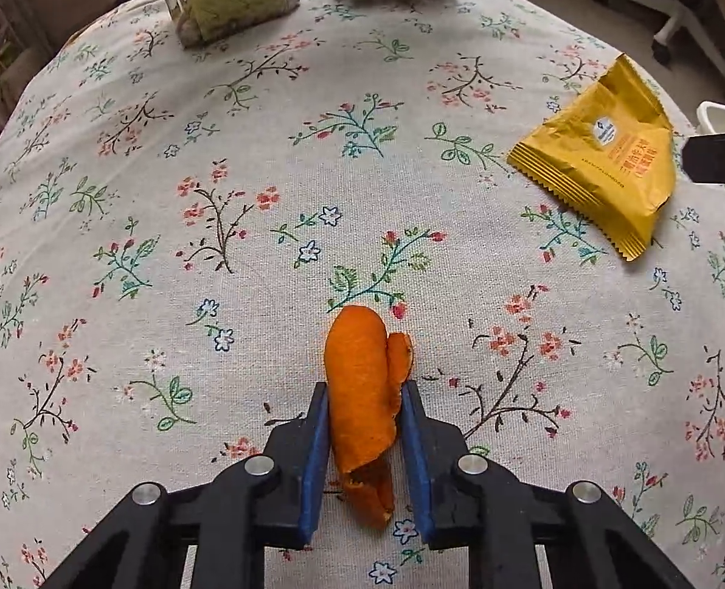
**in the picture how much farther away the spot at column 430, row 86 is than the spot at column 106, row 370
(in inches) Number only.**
2

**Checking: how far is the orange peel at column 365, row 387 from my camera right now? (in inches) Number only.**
4

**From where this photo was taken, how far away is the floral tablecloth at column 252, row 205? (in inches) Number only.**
6

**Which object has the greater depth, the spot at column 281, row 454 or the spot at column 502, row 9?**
spot at column 502, row 9

